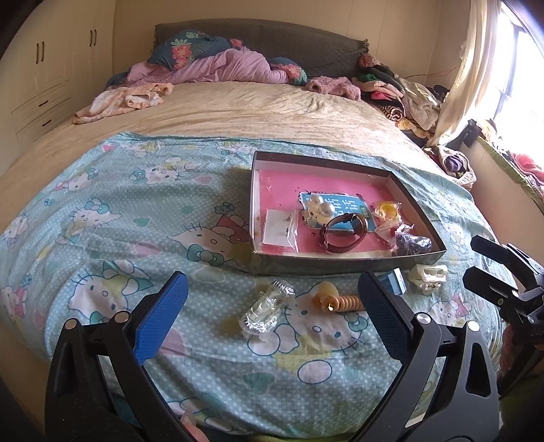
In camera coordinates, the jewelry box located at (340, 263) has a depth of 21.5 cm.
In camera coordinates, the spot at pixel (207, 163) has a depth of 36.8 cm.
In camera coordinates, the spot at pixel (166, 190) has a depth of 29.6 cm.
